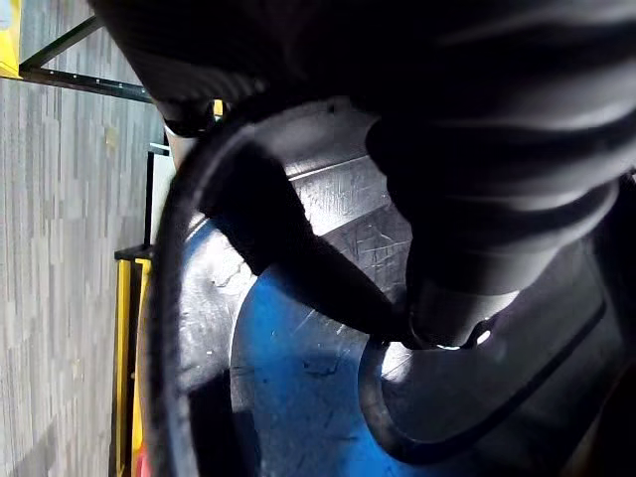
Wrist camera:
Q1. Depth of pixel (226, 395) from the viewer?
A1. About 3.3 inches.

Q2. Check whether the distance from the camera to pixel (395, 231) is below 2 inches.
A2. no

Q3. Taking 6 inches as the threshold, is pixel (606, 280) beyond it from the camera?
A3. yes

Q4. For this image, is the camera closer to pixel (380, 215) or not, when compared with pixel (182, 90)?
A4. no

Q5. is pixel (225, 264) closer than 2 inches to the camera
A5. no

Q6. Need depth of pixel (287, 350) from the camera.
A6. The depth is 3.8 inches.

